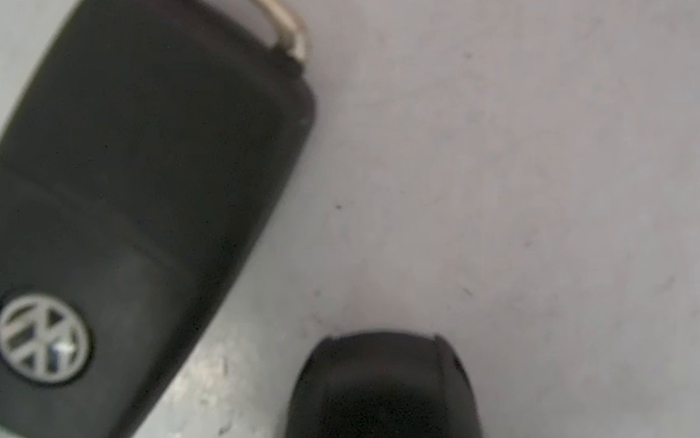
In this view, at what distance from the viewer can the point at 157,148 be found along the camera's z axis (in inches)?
2.73

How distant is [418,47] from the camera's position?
0.078 meters

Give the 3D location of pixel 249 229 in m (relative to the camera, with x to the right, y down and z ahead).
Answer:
(-0.013, 0.001, 0.074)

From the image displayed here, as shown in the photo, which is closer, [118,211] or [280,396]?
[118,211]

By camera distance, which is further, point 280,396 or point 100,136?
point 280,396

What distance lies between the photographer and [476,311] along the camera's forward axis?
0.294ft

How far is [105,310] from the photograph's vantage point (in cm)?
7.6

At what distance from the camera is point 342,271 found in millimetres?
89

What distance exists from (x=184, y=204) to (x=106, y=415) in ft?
0.102

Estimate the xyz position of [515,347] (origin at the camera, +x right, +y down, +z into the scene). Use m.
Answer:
(0.028, 0.020, 0.091)

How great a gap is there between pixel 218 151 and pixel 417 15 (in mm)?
33

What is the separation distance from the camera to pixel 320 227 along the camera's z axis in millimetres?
87

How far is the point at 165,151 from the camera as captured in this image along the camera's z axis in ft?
0.228

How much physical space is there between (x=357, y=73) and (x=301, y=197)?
0.78 inches

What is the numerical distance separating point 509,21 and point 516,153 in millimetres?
18

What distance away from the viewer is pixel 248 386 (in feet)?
0.315

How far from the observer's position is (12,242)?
2.92 inches

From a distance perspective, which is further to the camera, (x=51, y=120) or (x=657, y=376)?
(x=657, y=376)

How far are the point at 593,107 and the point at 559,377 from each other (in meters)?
0.043

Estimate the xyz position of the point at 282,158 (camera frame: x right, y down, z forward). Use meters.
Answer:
(-0.009, -0.007, 0.071)

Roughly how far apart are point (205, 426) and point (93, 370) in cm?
2.7
